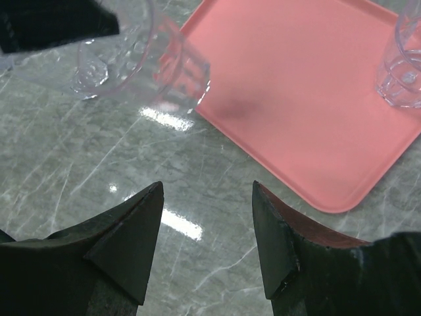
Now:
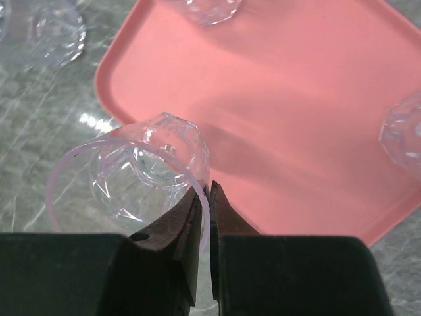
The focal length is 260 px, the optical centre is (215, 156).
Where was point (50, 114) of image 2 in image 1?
[116, 94]
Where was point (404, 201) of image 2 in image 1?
[406, 136]
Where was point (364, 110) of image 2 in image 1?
[359, 69]
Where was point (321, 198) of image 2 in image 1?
[334, 140]
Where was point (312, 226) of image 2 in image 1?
[329, 166]
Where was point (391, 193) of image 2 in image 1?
[393, 131]
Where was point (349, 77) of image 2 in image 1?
[344, 48]
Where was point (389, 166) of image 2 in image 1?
[388, 109]
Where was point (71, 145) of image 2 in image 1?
[128, 116]
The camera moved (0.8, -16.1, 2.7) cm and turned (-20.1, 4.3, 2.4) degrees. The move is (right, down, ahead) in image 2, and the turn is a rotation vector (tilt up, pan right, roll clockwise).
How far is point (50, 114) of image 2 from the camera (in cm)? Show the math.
Match in image 1: (116, 94)
Lens distortion: small
With the camera's turn undone = (116, 94) rotated by (20.1, -4.3, -2.4) degrees = (69, -15)
Disparity in y = -15 - 114 = -129 px
Pixels from centre = -15 - 156 = -171 px
Depth = (focal length * move down - pixels from centre * move ahead) / disparity = (260 * (-16.1) - (-171) * 2.7) / (-129) = (-4186 - (-461.7)) / (-129) = -3724.3 / (-129) = 28.9 cm
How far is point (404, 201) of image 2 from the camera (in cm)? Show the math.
Match in image 1: (406, 136)
Lens distortion: small
With the camera's turn undone = (406, 136) rotated by (20.1, -4.3, -2.4) degrees = (391, 33)
Disparity in y = 33 - 201 = -168 px
Pixels from centre = 33 - 156 = -123 px
Depth = (focal length * move down - pixels from centre * move ahead) / disparity = (260 * (-16.1) - (-123) * 2.7) / (-168) = (-4186 - (-332.1)) / (-168) = -3853.9 / (-168) = 22.9 cm
